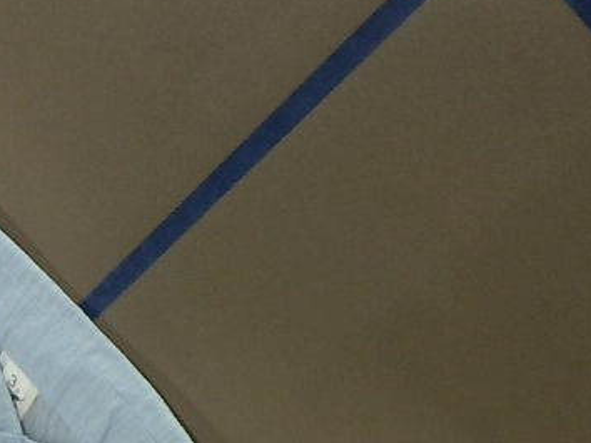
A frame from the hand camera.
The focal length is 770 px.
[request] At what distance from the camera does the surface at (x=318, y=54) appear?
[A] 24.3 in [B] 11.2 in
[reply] B
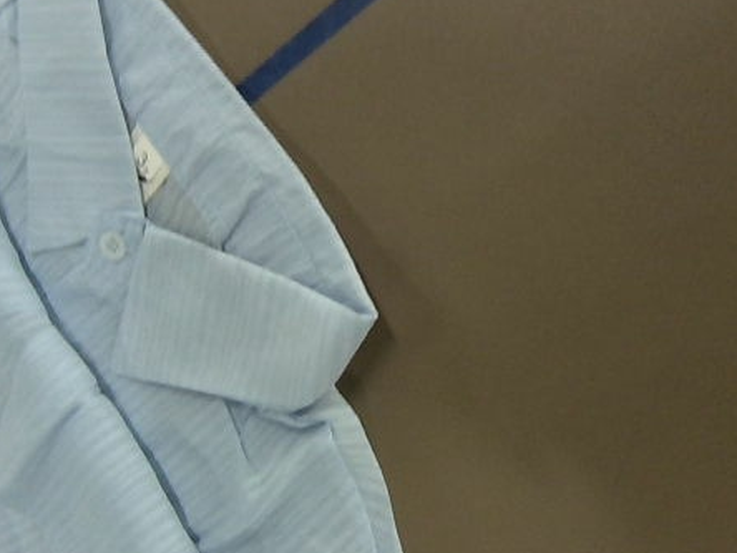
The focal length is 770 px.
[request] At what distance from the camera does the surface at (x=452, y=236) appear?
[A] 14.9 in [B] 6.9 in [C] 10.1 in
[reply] C
